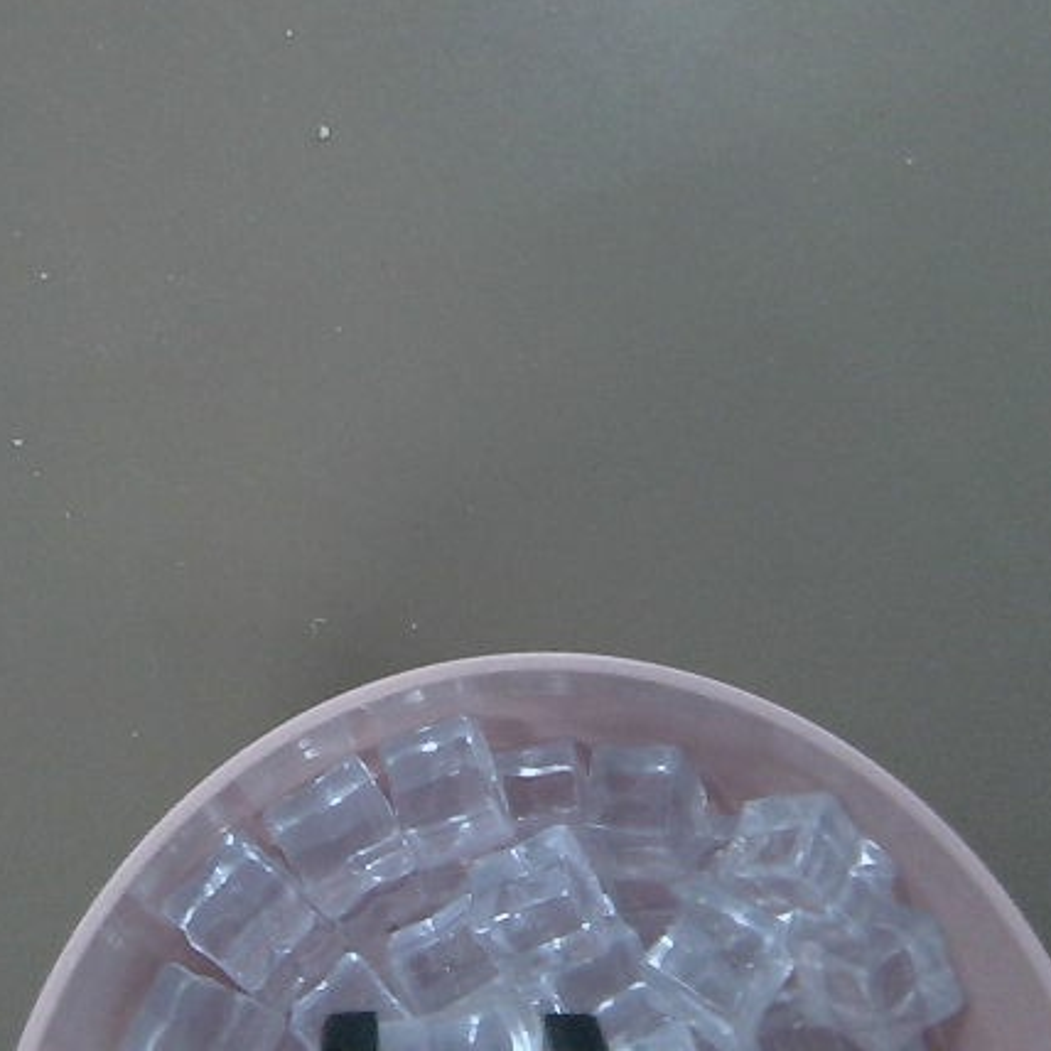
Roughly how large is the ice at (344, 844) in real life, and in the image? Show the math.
Actual span ≈ 2.6 cm
Opposite edges: (307, 783), (372, 890)
Span in the image = sqrt((372 - 307)^2 + (890 - 783)^2) = 125 px
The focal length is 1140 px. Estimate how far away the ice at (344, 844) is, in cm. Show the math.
Distance = focal length * actual span / span in the image = 1140 * 2.6 / 125 = 23.7 cm
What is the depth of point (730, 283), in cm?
33.0
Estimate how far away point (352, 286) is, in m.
0.326
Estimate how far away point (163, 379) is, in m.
0.319
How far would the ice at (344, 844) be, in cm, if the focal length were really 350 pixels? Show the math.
Distance = focal length * actual span / span in the image = 350 * 2.6 / 125 = 7.3 cm
